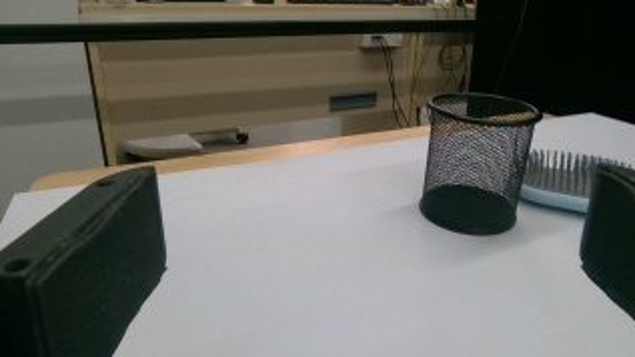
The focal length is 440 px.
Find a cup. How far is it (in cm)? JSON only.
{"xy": [481, 123], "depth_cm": 31.7}
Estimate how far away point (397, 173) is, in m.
0.47
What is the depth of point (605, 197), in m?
0.09
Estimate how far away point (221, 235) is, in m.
0.34
